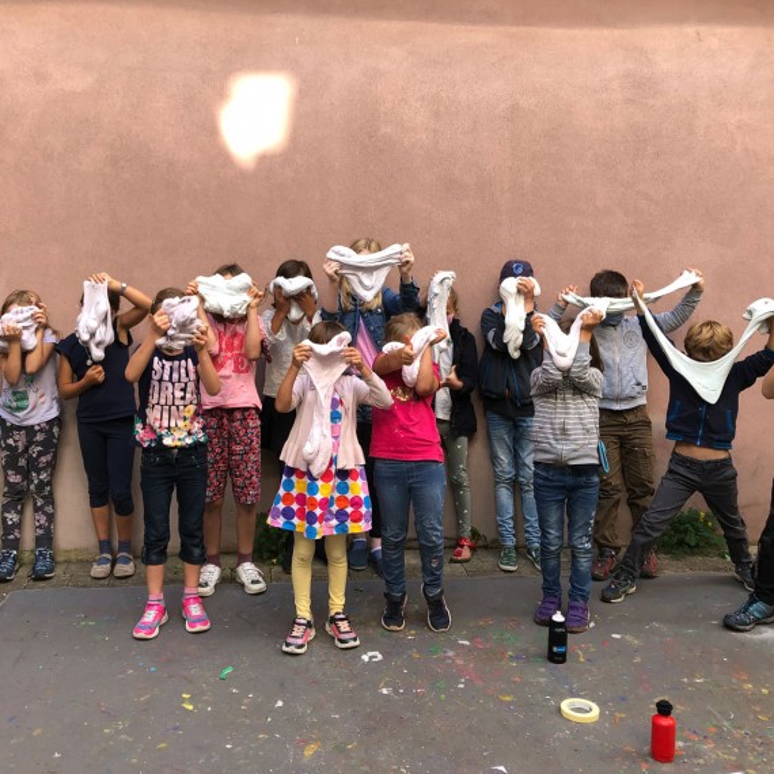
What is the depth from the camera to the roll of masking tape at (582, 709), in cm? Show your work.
Edge pixels: (559, 709), (600, 711)
Real size across the line of sight ≈ 18.1 cm
Apparent size = √((600 − 559)² + (711 − 709)²) = 41 px
Focal length ≈ 790 px
Distance from the camera = focal length × real size ÷ apparent size = 790 × 18.1 ÷ 41 = 348.8 cm
